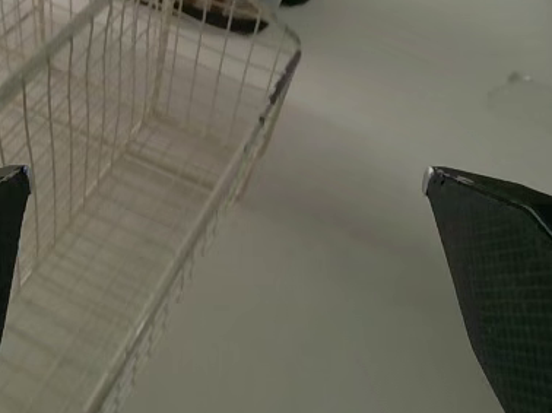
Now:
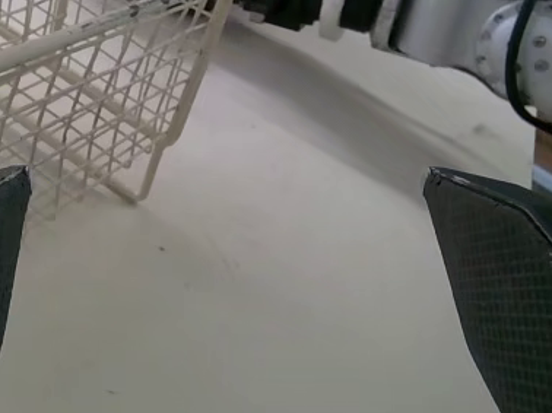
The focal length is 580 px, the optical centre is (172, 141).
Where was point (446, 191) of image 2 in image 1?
on the gripper
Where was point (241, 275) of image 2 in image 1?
[352, 264]
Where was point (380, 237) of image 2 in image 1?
hidden
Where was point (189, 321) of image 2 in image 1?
[325, 310]
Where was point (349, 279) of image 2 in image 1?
[431, 249]
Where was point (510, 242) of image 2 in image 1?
on the gripper
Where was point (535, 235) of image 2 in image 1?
on the gripper
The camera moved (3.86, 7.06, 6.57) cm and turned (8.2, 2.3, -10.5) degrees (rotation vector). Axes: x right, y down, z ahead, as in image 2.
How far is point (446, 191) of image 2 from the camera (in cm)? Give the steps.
In image 1: it moves with the camera, so can't triangulate
Depth by eye ≈ 9.2 cm
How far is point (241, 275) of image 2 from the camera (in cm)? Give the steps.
In image 1: (352, 264)
Lens distortion: small
Without the rotation = (352, 264) rotated by (-8.2, -2.3, 10.5) degrees = (301, 382)
Shift in y = 382 - 275 = 107 px
Pixels from centre = 382 - 141 = 241 px
Depth = (focal length × move down - pixels from centre × move ahead) / shift = (580 × 7.06 - 241 × 6.57) / 107 = (4094.8 - 1583.37) / 107 = 2511.43 / 107 = 23.5 cm
